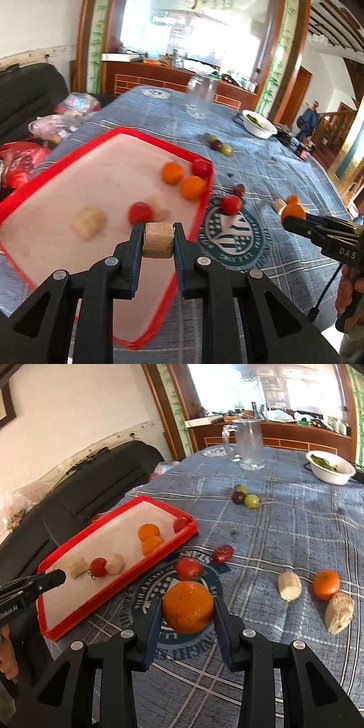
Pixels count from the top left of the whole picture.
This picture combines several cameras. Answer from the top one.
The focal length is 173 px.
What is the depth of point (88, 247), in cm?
16.5
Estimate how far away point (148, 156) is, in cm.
31.3
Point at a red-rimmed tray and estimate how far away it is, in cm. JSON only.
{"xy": [100, 139], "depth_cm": 28.7}
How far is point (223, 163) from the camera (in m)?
0.355
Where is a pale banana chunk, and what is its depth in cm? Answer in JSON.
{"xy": [157, 240], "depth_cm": 10.2}
